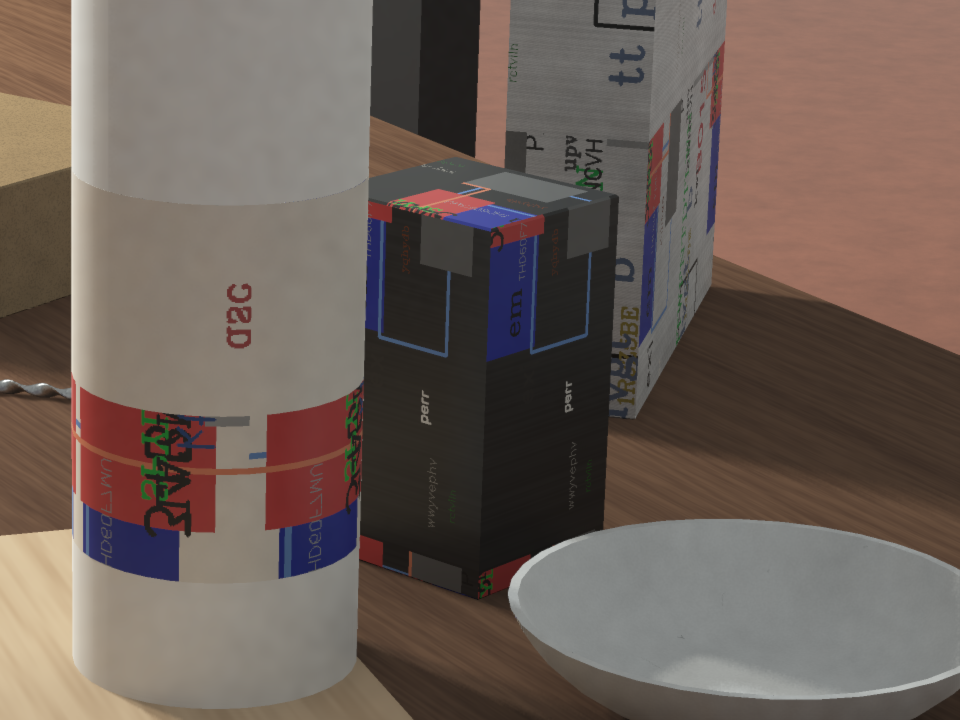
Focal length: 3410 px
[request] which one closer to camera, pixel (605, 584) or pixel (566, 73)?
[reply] pixel (605, 584)
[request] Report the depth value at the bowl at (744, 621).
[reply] about 1.082 meters
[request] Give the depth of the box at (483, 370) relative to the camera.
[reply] about 1.090 meters
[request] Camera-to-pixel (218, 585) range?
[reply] about 1.004 meters
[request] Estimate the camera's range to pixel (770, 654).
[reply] about 1.066 meters
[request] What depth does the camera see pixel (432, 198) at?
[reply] about 1.111 meters
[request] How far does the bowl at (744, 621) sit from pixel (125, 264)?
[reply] about 0.239 meters
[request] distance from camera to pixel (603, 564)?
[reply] about 1.080 meters
